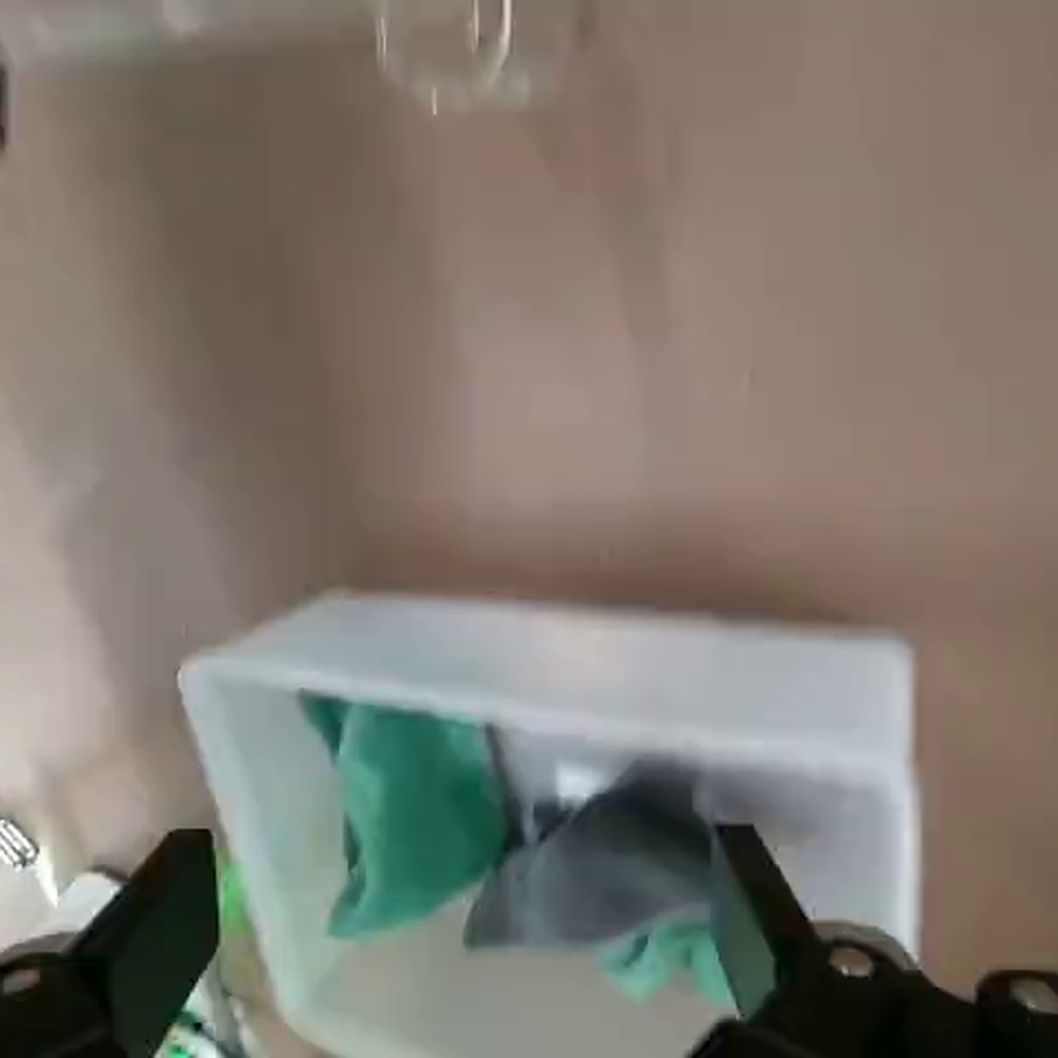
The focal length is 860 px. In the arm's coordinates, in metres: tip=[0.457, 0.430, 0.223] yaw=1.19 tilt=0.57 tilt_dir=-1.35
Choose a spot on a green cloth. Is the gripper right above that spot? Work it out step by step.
Green cloth: at (424, 810)
Where the gripper would land: (761, 463)
Error right in the picture ≈ -0.145 m
Error up in the picture ≈ -0.201 m
Picture right, in the arm's axes = (cos(yaw), sin(yaw)) = (cos(1.19), sin(1.19)) = (0.372, 0.928)
Picture up, in the arm's axes = (-sin(yaw), cos(yaw)) = (-0.928, 0.372)
Move = error right * picture right + error up * picture up = -0.145 * (0.372, 0.928) + (-0.201) * (-0.928, 0.372) = (0.133, -0.209) m
Target = tip + move = (0.457, 0.430) + (0.133, -0.209) = (0.590, 0.221) m
Length of the move = sqrt(0.133^2 + (-0.209)^2) = 0.248 m
Lined up (within 0.02 m)? 0.248 >= 0.02, so no
